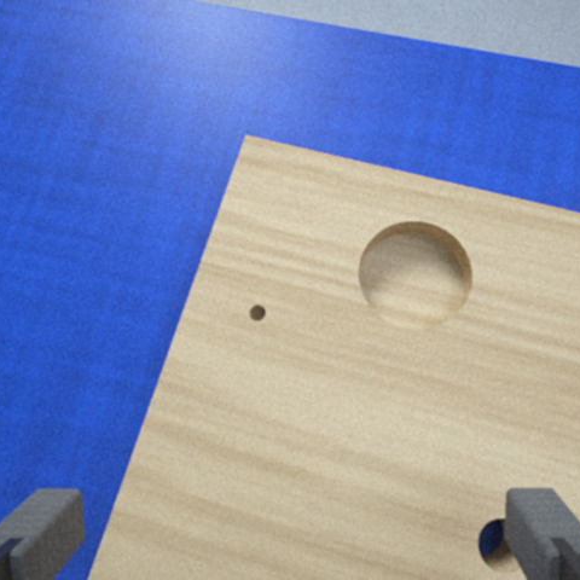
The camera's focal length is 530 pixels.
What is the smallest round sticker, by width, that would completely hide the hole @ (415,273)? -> 34 millimeters
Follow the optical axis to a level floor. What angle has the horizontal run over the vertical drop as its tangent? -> 16°
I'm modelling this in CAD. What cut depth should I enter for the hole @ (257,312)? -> 9 millimeters
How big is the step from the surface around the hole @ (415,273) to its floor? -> 11 millimeters
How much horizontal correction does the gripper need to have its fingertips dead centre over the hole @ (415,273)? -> 72 millimeters
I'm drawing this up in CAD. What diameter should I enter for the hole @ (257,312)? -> 5 millimeters
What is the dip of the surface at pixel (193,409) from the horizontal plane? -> 0°
